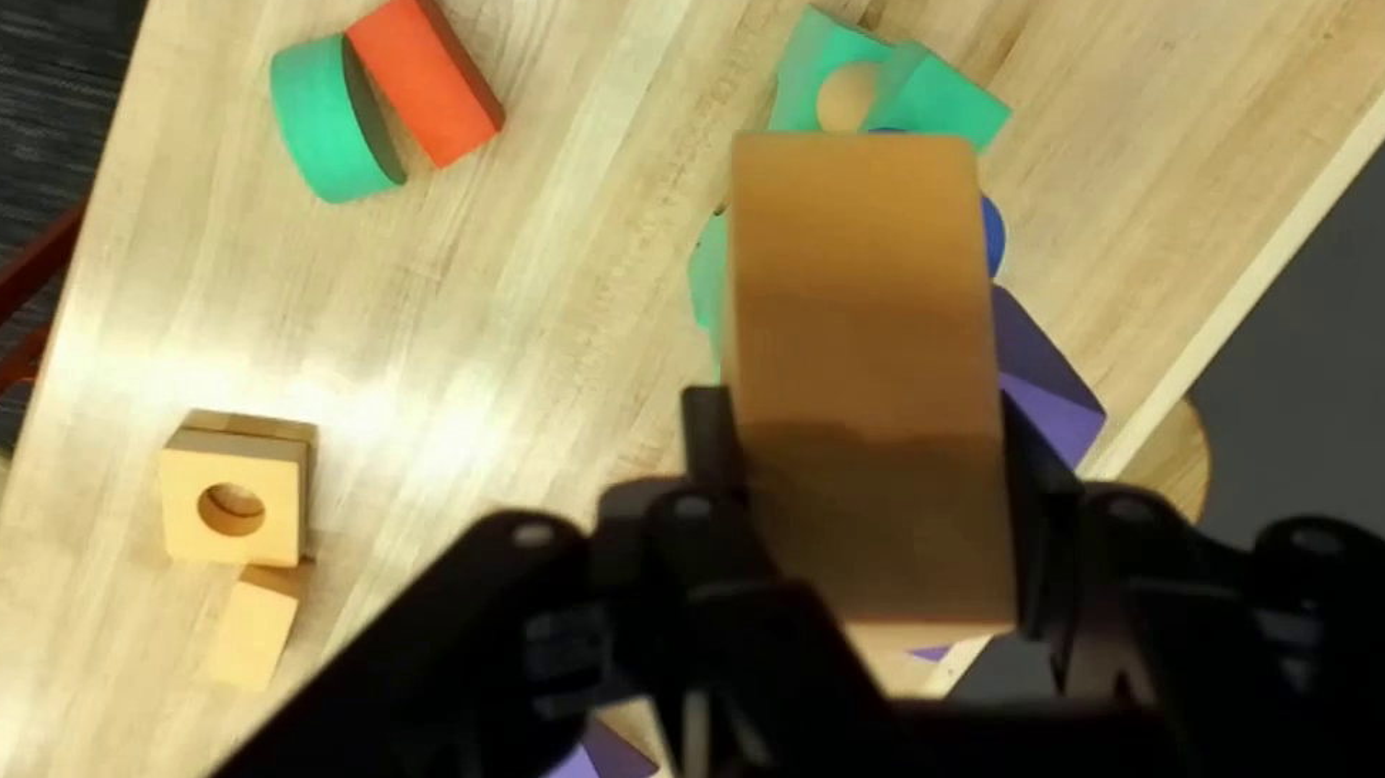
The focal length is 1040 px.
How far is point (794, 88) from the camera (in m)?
0.477
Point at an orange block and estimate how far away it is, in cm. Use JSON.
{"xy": [413, 56], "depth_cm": 48.0}
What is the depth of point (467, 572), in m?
0.111
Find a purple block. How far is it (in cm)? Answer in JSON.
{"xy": [602, 770], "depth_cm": 70.0}
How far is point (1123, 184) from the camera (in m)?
0.563
